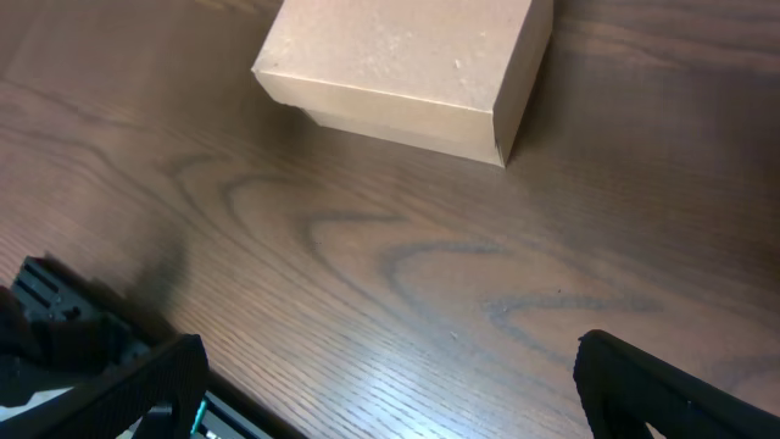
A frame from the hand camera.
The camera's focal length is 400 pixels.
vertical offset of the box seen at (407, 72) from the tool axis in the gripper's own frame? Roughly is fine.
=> The gripper should go 2 inches up.
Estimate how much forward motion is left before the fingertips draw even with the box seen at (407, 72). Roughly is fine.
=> The box seen at (407, 72): 8 inches.
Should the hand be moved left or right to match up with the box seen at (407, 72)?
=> right
